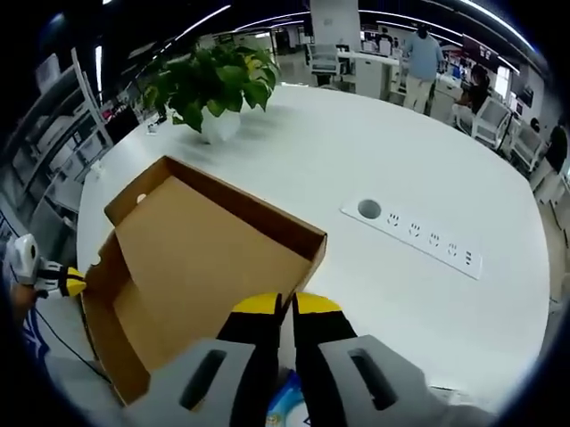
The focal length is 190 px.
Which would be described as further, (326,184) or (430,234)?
(326,184)

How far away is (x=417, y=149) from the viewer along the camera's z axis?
376 mm

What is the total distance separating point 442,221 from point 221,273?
0.36m

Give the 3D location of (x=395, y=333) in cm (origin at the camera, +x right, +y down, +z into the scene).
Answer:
(13.9, 15.3, 17.1)

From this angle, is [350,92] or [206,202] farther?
[350,92]

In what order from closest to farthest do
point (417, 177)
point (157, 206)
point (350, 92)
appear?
1. point (157, 206)
2. point (417, 177)
3. point (350, 92)

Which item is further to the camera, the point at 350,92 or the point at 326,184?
the point at 350,92

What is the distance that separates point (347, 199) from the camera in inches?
12.23

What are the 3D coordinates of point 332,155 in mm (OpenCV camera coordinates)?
(103, -127, 389)

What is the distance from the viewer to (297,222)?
14.9cm

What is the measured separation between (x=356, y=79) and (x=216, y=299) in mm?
3039

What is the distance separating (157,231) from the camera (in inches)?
8.09

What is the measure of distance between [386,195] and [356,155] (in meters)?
0.12

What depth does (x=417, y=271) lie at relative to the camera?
214 millimetres

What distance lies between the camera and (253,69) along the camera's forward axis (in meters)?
0.37

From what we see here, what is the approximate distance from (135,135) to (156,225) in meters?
1.20

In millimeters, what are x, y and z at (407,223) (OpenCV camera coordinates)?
(201, 17, 263)

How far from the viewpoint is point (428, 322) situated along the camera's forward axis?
0.17 m

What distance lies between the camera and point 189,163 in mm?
460

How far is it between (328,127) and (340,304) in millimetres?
438

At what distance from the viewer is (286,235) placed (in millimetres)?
165

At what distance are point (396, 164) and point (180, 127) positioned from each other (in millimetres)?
834

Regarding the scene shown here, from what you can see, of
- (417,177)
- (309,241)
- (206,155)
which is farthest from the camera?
(206,155)
